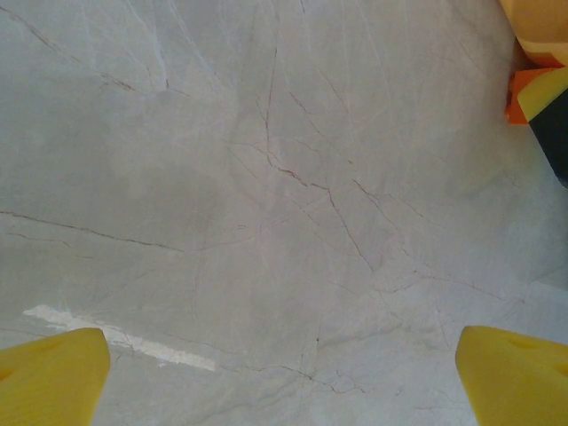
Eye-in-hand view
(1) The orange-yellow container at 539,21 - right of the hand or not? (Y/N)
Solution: Y
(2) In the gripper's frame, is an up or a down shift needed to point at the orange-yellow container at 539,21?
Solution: Up.
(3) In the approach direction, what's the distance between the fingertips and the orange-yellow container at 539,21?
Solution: 139 millimeters.
